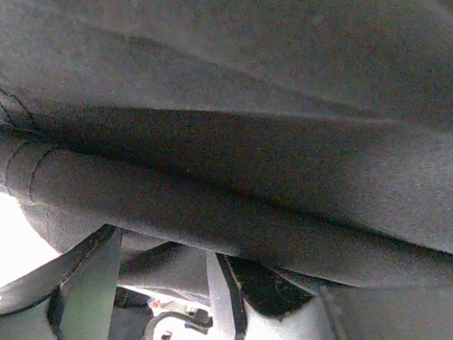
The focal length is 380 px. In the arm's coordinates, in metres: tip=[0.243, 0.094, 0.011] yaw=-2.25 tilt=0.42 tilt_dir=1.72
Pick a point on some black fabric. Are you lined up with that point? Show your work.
Black fabric: pixel (130, 62)
Spot straight below the gripper: (161, 232)
Error right in the image ≈ -0.012 m
Error up in the image ≈ 0.072 m
Image right, in the arm's axes = (cos(yaw), sin(yaw)) = (cos(-2.25), sin(-2.25)) = (-0.628, -0.778)
Image up, in the arm's axes = (-sin(yaw), cos(yaw)) = (0.778, -0.628)
Move = error right × image right + error up × image up = -0.012 × (-0.628, -0.778) + 0.072 × (0.778, -0.628) = (0.064, -0.036) m
New position = tip + move = (0.243, 0.094) + (0.064, -0.036) = (0.307, 0.058) m
Distance to move = √(0.064² + (-0.036)²) = 0.073 m
Lined up (within 0.02 m)? 0.073 ≥ 0.02, so no
